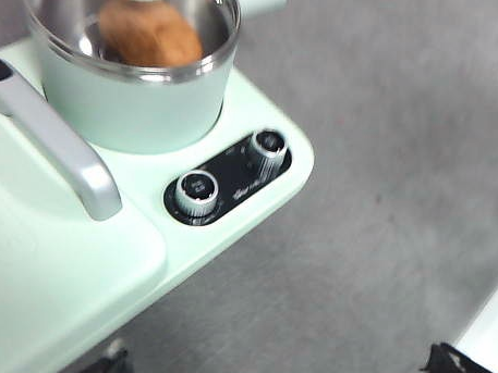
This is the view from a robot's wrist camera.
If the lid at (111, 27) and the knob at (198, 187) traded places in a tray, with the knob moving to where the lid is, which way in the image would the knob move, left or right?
Left.
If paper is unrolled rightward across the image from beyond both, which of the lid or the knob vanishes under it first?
The lid.
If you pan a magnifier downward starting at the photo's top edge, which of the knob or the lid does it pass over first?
The lid.
